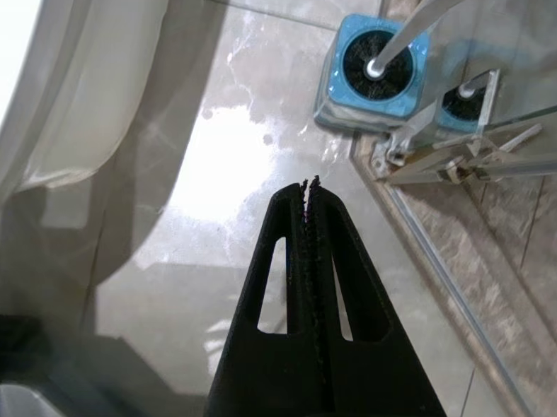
The z-distance from the camera to the toilet brush seen at (412, 27) is 38.4 centimeters.
Of the two, the spot at (40, 94) and the pale floor seen at (228, 164), the one nearest the camera is the spot at (40, 94).
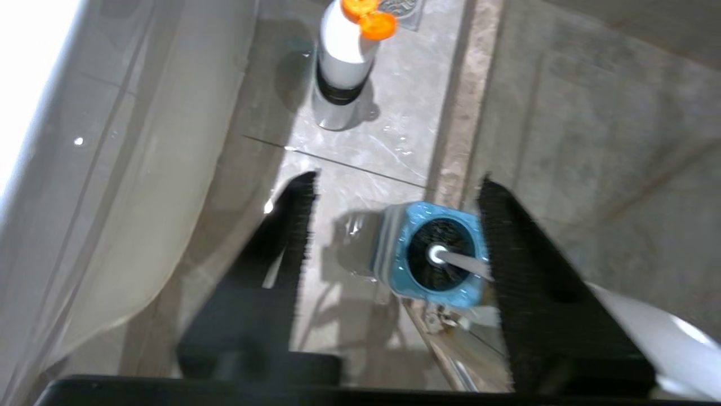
The z-distance from the camera to the spot at (52, 51) is 13.4 centimeters.
Of the two, the toilet brush seen at (459, 261) and the spot at (573, 220), the one nearest the camera is the toilet brush seen at (459, 261).
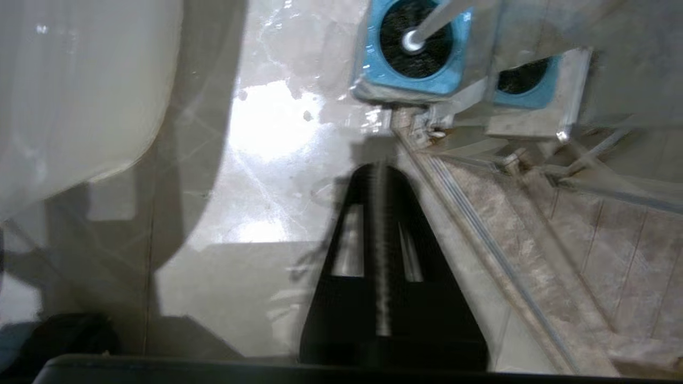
The z-distance from the camera to the metal rail seen at (479, 234) is 52.2 centimeters.
Of the two, the spot at (516, 145) and the spot at (130, 188), the one nearest the camera is the spot at (516, 145).
